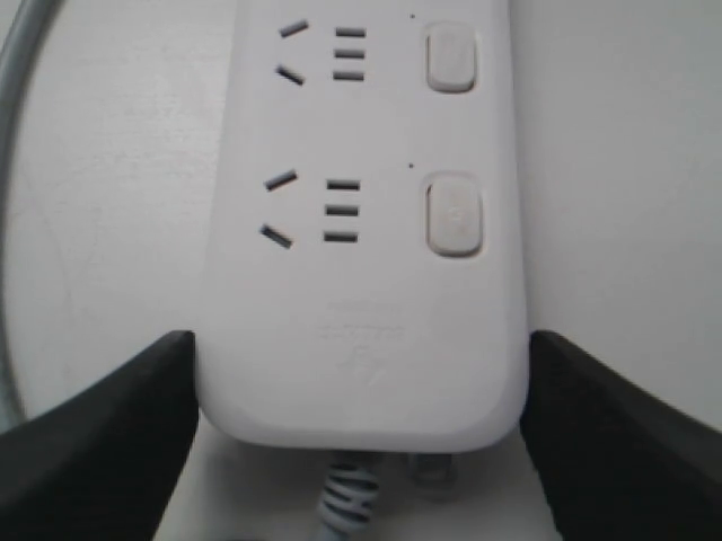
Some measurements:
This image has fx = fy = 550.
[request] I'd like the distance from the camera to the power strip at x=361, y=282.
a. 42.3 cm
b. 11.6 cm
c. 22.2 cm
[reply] b
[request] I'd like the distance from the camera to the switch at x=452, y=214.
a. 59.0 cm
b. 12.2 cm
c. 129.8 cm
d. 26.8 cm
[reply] b
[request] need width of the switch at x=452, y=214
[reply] 1.2 cm
